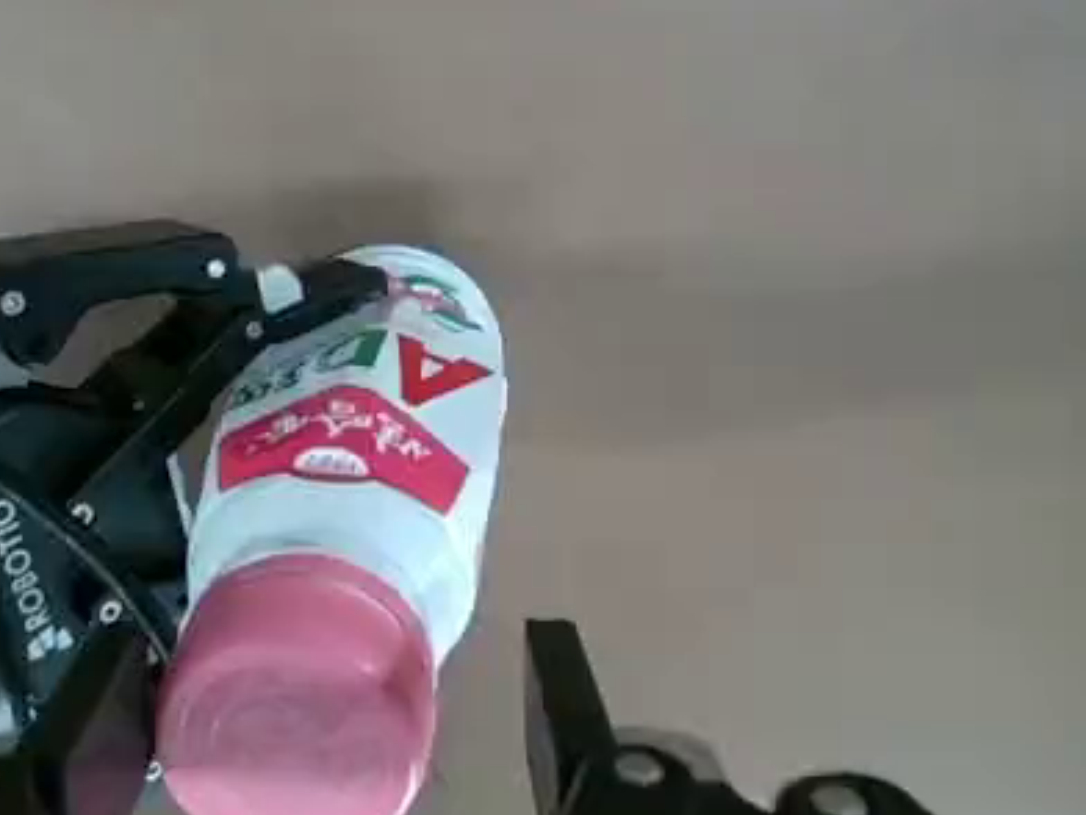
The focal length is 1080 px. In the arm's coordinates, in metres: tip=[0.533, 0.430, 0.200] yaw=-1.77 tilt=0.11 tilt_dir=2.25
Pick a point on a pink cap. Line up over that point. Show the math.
Pink cap: pixel (295, 702)
Spot straight below the gripper: (344, 657)
Error right in the picture ≈ -0.005 m
Error up in the picture ≈ -0.003 m
Picture right, in the arm's axes = (cos(yaw), sin(yaw)) = (cos(-1.77), sin(-1.77)) = (-0.198, -0.980)
Picture up, in the arm's axes = (-sin(yaw), cos(yaw)) = (0.980, -0.198)
Move = error right × picture right + error up × picture up = -0.005 × (-0.198, -0.980) + (-0.003) × (0.980, -0.198) = (-0.002, 0.005) m
Goal = tip + move = (0.533, 0.430) + (-0.002, 0.005) = (0.531, 0.435) m
Distance to move = √((-0.002)² + 0.005²) = 0.005 m
Already lined up (within 0.02 m)? 0.005 < 0.02, so yes
